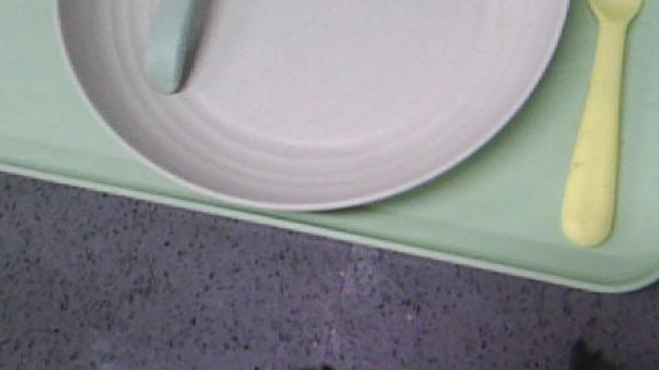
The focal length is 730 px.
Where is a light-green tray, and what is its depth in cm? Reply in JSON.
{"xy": [489, 215], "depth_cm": 32.2}
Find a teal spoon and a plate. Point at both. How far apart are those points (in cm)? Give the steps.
Teal spoon: at (175, 21), depth ≈ 33.6 cm
Plate: at (383, 14), depth ≈ 34.6 cm
Offset across the image ≈ 9.4 cm
Depth offset = 34.6 − 33.6 = 1.0 cm
Distance = √(offset across the image² + depth offset²) = √(9.4² + 1.0²) = 9.5 cm
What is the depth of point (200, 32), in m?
0.346
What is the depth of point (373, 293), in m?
0.317
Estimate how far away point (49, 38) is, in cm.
35.1
